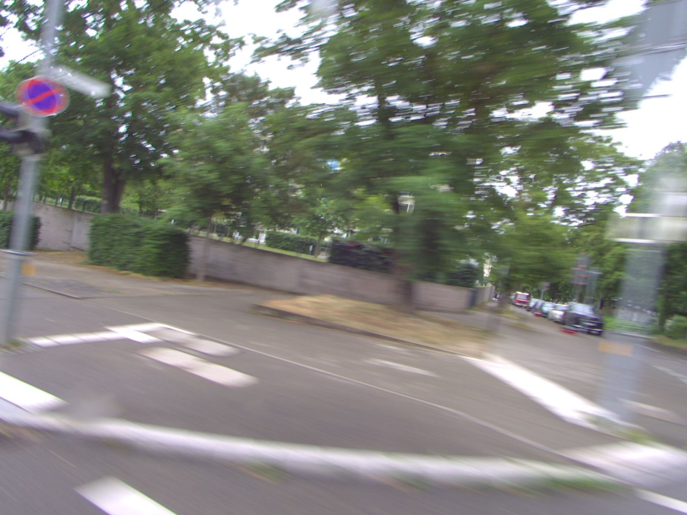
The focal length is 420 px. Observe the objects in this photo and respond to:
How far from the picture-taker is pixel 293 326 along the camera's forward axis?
852cm

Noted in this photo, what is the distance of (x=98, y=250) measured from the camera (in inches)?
610

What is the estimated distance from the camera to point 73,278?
38.5ft

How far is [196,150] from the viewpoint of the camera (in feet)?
40.7

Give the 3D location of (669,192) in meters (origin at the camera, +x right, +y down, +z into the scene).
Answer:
(3.83, -0.73, 5.07)

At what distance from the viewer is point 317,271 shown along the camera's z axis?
1469 centimetres

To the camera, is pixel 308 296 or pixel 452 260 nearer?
pixel 452 260

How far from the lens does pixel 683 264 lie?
26.1 m

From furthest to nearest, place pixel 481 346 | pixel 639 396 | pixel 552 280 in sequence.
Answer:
1. pixel 552 280
2. pixel 481 346
3. pixel 639 396

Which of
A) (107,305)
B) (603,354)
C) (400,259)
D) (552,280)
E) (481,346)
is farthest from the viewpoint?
(552,280)

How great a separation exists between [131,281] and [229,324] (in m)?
6.36

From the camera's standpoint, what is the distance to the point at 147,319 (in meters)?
7.32

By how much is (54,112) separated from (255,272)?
1102 cm

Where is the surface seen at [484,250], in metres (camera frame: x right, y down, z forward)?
(3.06, -0.15, 9.24)

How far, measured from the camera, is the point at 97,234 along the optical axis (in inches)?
611

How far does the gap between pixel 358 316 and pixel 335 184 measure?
3.98 meters

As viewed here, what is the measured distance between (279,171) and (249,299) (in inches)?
278

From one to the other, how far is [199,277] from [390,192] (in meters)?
8.84

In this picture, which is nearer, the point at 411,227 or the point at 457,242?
the point at 411,227

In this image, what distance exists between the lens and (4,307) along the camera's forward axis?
7038mm

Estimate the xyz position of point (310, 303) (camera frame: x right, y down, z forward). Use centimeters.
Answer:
(-84, 113, 1068)

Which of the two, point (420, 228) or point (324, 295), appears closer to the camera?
point (420, 228)

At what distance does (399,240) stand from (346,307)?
7.54 ft
